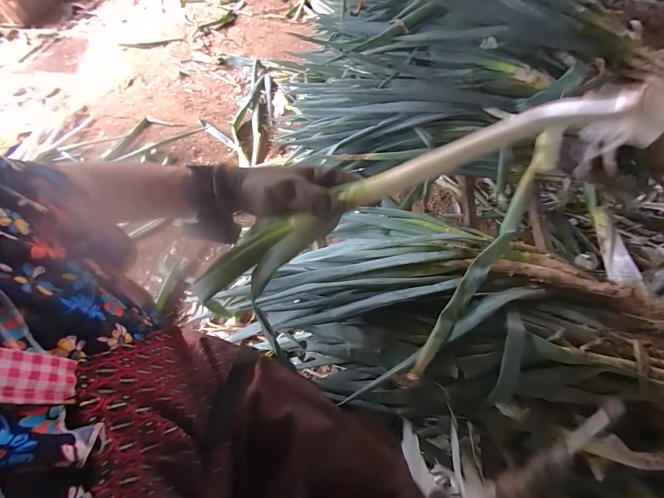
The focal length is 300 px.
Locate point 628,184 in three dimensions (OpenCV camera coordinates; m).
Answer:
(0.795, -0.172, 0.799)

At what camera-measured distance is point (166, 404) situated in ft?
0.761

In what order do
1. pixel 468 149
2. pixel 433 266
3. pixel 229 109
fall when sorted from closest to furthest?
pixel 468 149 < pixel 433 266 < pixel 229 109

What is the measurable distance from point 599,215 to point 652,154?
23.2 cm

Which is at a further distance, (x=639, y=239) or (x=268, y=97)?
(x=268, y=97)

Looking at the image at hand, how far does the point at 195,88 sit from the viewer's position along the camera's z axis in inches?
56.97

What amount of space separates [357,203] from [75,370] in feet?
0.902

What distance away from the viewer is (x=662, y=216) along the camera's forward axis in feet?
4.023

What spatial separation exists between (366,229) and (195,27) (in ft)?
5.722

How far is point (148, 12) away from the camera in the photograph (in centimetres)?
168.1

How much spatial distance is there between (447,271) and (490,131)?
31.7 centimetres

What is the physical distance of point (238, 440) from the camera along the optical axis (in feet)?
1.213

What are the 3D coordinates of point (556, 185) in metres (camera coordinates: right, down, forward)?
(0.938, -0.264, 1.244)

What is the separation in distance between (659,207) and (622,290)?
1.050 metres

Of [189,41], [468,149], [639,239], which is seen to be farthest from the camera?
[189,41]

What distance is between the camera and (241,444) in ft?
1.205

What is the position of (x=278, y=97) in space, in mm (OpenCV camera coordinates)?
(-254, -717, 1412)

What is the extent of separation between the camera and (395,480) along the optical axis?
1.283 feet

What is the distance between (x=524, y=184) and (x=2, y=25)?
2507 mm

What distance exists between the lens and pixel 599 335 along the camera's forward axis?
545 millimetres

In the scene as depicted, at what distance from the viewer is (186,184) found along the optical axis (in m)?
0.367

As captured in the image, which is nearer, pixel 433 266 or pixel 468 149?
pixel 468 149

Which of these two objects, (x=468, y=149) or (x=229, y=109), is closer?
(x=468, y=149)
